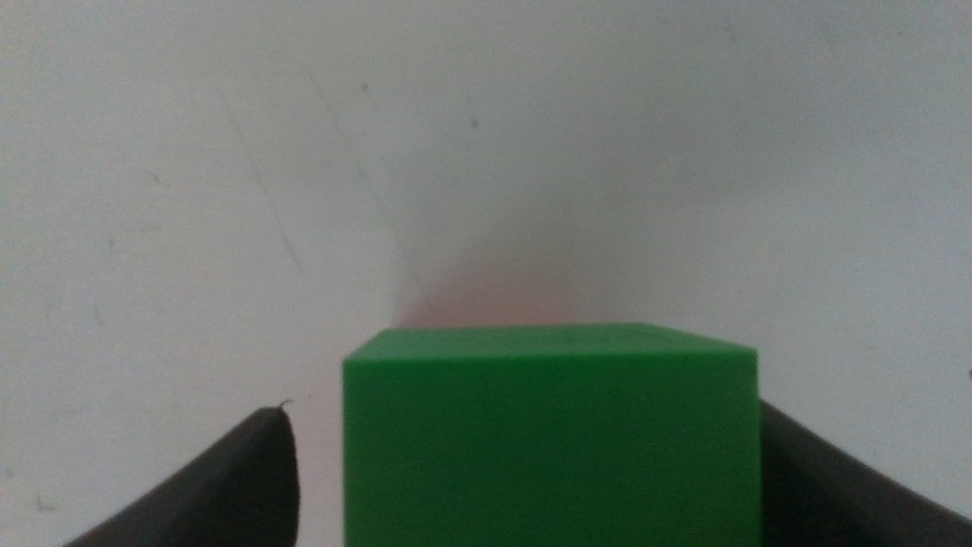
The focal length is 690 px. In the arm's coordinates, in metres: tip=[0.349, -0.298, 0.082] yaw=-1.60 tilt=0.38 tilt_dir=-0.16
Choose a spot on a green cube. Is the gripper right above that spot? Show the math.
Green cube: pixel (550, 433)
Spot straight below the gripper: (515, 442)
Gap right in the image ≈ 0.003 m
Gap up in the image ≈ 0.008 m
Image right, in the arm's axes = (cos(yaw), sin(yaw)) = (cos(-1.60), sin(-1.60)) = (-0.029, -1.000)
Image up, in the arm's axes = (-sin(yaw), cos(yaw)) = (1.000, -0.029)
Move = gap right × image right + gap up × image up = 0.003 × (-0.029, -1.000) + 0.008 × (1.000, -0.029) = (0.008, -0.003) m
Goal = tip + move = (0.349, -0.298) + (0.008, -0.003) = (0.357, -0.301) m
Distance to move = √(0.008² + (-0.003)²) = 0.009 m
Lined up (within 0.02 m)? 0.009 < 0.02, so yes
